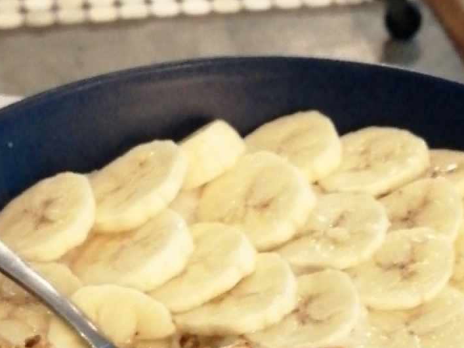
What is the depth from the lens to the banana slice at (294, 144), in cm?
39.8
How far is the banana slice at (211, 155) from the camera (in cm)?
39.2
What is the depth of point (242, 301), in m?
0.360
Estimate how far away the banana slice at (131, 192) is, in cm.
38.1
